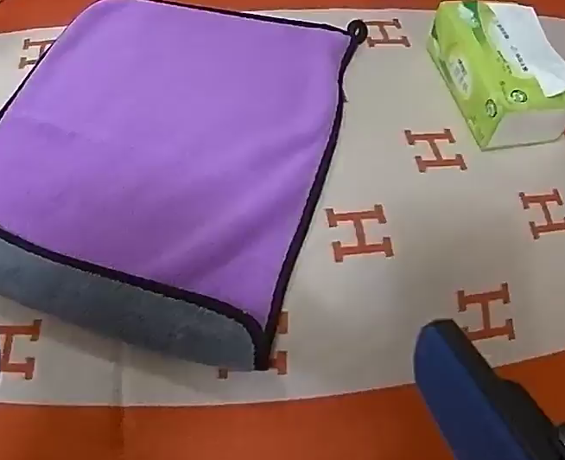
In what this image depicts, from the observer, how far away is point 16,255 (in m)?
0.350

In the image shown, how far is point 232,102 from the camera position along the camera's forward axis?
44.5 cm

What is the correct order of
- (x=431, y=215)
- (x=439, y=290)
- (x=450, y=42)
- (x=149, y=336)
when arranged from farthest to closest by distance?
(x=450, y=42) > (x=431, y=215) > (x=439, y=290) > (x=149, y=336)

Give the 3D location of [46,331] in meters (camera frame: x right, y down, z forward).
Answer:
(-0.164, 0.076, 0.344)

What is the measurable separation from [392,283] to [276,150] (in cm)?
14.0

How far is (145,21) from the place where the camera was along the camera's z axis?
48.7 centimetres

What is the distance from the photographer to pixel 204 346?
13.01 inches

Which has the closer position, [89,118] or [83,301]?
[83,301]

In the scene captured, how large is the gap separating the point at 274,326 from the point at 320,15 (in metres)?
0.332

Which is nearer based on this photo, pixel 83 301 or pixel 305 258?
pixel 83 301

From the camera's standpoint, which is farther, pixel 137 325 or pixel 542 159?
pixel 542 159

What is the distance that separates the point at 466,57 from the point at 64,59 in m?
0.375

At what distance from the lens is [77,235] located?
37.6cm

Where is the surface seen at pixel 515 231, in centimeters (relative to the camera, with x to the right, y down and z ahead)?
(19.6, 0.5, 41.5)

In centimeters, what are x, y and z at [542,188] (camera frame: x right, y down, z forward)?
(23.6, -3.1, 43.7)

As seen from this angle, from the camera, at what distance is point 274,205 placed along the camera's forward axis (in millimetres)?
402

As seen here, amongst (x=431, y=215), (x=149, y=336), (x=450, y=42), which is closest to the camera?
(x=149, y=336)

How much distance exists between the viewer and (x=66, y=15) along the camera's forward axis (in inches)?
19.49

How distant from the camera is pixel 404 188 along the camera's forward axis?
42.5cm

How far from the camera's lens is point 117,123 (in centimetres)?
42.6

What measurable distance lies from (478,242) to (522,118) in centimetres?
11.4

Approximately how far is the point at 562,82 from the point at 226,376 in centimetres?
36.7

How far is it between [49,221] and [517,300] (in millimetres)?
369
